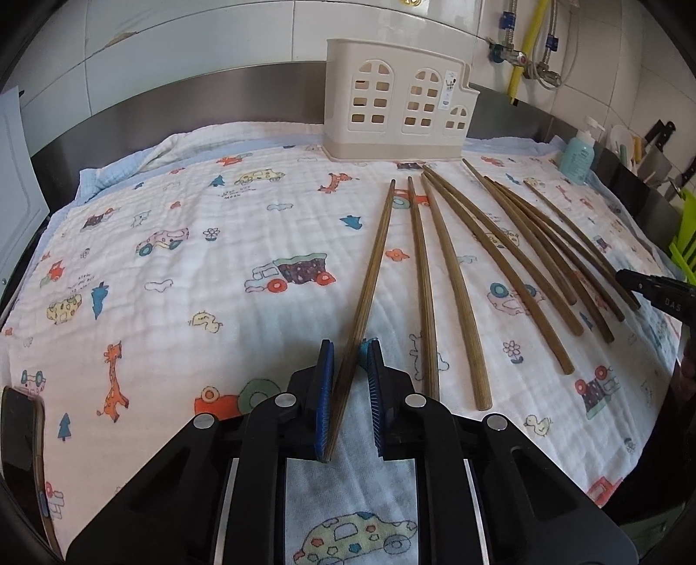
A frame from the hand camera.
Q: At what distance from the camera does the white cartoon-print muslin cloth at pixel (x=174, y=278) appear (centimetres)?
A: 15.0 cm.
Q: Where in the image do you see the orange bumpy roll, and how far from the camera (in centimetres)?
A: Not found.
